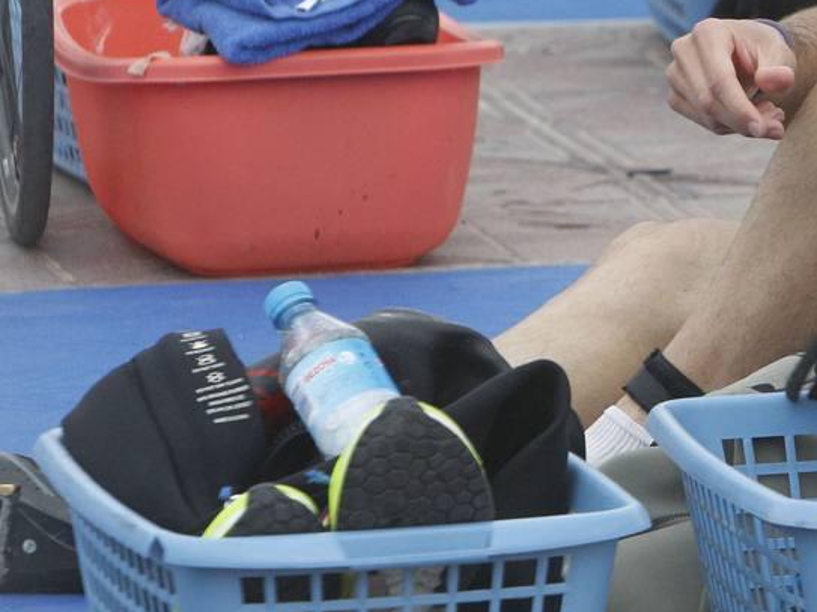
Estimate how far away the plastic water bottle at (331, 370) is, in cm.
461.3
